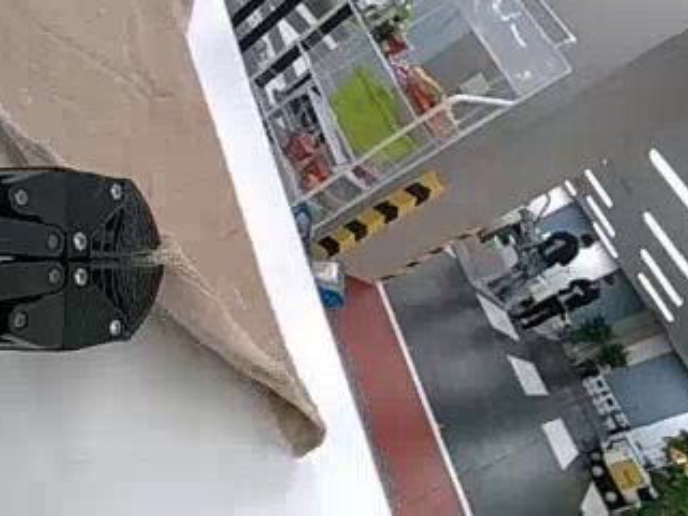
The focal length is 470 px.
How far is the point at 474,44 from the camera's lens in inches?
95.81

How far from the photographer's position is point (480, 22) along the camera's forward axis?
1.890 m

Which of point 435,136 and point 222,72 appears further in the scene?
point 435,136

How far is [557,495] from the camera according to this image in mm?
4894

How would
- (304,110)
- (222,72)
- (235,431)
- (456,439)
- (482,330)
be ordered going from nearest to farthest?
(235,431)
(222,72)
(304,110)
(456,439)
(482,330)

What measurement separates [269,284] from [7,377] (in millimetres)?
296

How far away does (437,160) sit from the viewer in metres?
2.314

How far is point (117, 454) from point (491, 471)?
373.9 centimetres

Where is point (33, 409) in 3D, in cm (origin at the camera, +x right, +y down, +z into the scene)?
(-17.1, 8.3, 24.6)

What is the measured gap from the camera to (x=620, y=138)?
252.6cm

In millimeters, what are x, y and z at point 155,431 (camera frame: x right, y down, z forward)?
(-126, 116, 305)

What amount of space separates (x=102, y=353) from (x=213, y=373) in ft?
0.322

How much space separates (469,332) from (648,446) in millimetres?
10012

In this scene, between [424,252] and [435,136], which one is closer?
[435,136]

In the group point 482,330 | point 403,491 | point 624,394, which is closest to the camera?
point 403,491

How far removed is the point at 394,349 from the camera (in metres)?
3.072

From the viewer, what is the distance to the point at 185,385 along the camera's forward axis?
34.4 cm

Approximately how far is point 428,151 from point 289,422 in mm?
1638

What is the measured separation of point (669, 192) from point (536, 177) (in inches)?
185.97

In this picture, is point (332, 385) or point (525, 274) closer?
point (332, 385)

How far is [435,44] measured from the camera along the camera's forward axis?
2.523 metres

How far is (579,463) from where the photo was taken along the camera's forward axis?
271.27 inches

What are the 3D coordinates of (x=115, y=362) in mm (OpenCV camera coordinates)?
(-153, 69, 302)
